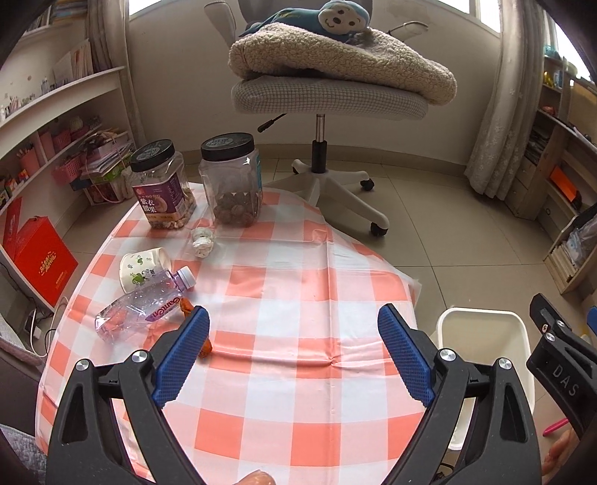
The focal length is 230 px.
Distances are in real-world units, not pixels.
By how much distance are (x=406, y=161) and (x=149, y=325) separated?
141.2 cm

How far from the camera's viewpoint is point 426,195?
1.001 metres

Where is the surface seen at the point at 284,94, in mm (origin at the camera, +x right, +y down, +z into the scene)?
(-17, -282, 358)

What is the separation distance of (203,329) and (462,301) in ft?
2.554

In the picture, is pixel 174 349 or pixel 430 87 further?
pixel 430 87

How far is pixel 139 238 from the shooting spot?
414mm

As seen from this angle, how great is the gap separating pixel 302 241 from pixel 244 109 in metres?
0.294

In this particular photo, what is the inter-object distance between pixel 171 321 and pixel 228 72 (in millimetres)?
1142

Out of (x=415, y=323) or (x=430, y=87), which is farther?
(x=430, y=87)

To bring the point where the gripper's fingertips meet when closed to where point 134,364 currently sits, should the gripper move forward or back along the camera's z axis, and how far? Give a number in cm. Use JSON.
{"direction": "back", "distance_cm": 7.0}

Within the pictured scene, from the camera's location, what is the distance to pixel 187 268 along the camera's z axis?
0.316 meters

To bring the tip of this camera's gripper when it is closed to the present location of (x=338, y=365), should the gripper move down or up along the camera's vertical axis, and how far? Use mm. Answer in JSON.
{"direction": "down", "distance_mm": 109}

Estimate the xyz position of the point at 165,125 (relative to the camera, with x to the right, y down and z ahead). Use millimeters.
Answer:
(-735, -701, 1037)

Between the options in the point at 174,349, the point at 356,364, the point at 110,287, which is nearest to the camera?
the point at 174,349

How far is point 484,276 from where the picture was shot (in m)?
0.648

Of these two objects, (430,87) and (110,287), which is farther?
(430,87)

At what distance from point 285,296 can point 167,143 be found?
35.1 cm

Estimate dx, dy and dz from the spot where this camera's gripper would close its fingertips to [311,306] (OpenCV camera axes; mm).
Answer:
(25, 47, 183)

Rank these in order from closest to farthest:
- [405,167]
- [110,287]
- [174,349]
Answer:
1. [174,349]
2. [110,287]
3. [405,167]

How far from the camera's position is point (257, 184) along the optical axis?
1.357 feet

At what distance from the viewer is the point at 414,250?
2.434ft

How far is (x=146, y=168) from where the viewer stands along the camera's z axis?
0.324 metres

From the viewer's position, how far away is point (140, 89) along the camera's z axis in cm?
83.7

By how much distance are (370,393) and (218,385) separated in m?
0.184

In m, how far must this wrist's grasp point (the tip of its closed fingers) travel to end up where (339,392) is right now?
0.176

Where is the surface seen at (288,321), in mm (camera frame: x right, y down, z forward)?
(-7, 100, 298)

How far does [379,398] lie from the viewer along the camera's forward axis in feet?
0.717
